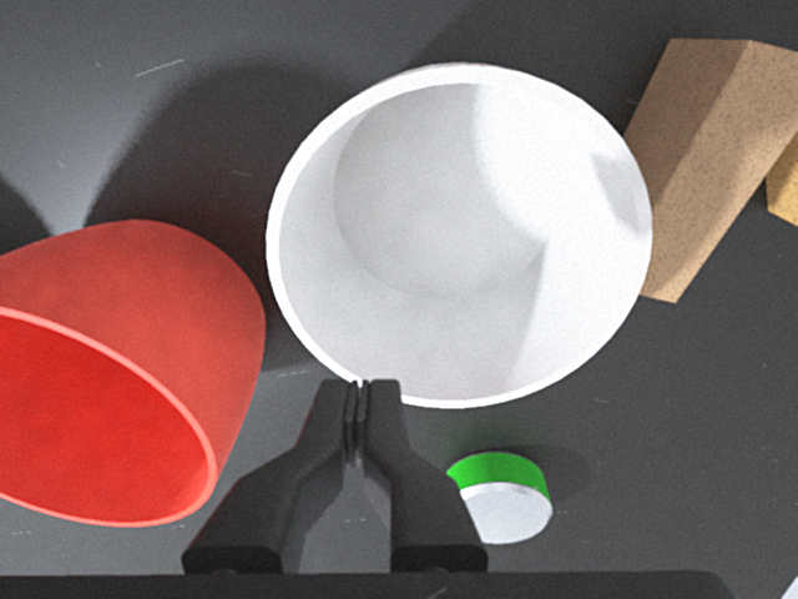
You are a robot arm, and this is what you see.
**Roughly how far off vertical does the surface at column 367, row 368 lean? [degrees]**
1 degree.

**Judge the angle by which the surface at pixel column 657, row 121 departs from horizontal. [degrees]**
90 degrees.

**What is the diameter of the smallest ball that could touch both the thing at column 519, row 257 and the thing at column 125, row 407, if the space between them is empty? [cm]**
5 centimetres.

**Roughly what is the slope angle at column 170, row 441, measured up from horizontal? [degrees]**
85 degrees.

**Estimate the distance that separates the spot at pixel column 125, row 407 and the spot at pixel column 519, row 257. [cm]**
28 centimetres.

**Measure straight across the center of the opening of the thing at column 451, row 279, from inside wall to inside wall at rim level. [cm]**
13 centimetres.

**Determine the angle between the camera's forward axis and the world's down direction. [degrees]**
33 degrees.

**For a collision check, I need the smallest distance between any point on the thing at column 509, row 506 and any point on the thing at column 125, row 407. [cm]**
18 centimetres.

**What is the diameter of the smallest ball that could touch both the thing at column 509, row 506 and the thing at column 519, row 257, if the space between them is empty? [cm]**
15 centimetres.

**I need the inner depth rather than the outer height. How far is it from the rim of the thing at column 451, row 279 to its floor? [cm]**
8 centimetres.

